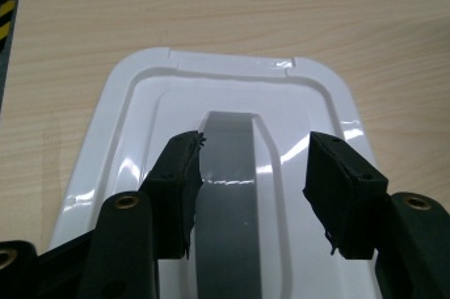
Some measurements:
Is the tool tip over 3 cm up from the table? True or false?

True

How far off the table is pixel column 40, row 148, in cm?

0.0 cm

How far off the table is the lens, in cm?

15.1 cm

